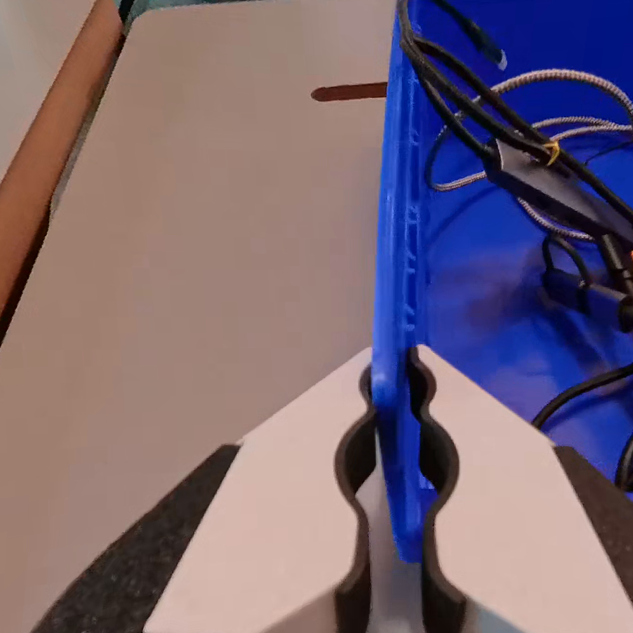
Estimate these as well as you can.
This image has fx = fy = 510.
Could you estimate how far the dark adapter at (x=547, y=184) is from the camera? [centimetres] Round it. 19 cm
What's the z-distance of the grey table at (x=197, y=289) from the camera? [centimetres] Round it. 29 cm
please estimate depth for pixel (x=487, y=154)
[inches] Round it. 8 in
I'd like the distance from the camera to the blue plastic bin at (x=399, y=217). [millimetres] 156 mm
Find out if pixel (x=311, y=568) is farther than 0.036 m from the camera Yes
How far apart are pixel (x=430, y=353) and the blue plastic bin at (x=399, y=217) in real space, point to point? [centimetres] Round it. 5 cm
